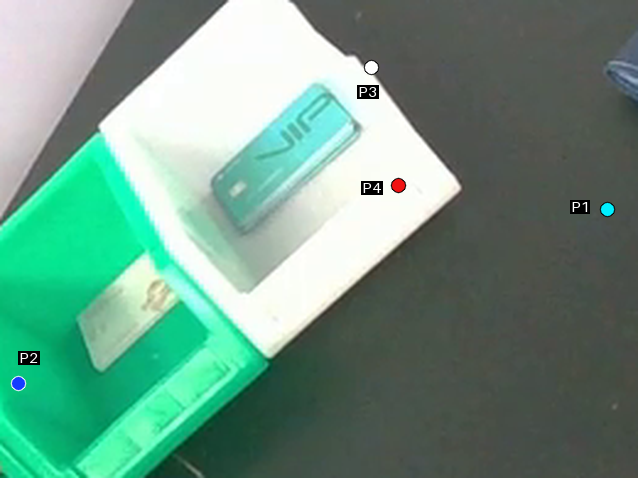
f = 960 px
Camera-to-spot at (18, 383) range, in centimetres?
49.6
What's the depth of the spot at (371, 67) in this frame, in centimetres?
58.0
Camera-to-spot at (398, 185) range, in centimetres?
44.1
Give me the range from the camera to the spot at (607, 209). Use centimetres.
42.0
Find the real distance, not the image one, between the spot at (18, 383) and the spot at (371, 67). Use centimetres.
26.9
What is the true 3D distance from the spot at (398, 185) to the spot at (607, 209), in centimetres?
9.3
